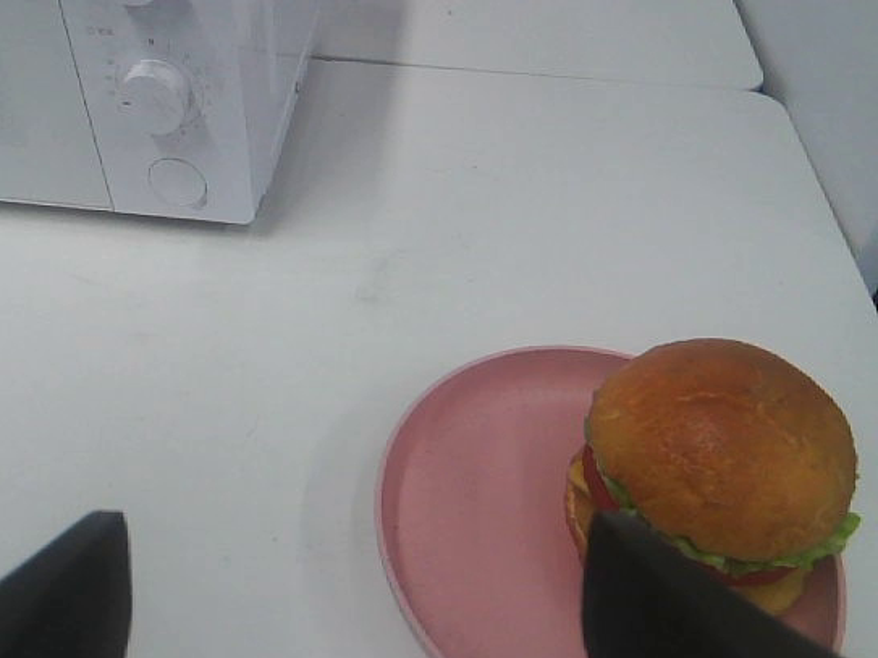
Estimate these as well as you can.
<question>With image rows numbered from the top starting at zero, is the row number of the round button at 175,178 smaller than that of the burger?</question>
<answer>yes</answer>
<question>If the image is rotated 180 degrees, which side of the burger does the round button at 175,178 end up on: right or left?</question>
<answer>right</answer>
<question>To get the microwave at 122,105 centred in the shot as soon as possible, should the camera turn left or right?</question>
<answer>left</answer>
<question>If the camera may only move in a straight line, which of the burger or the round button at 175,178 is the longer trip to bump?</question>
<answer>the round button</answer>
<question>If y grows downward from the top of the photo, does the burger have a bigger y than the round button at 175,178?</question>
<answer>yes</answer>
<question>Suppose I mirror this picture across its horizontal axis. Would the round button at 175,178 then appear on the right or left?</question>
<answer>left</answer>
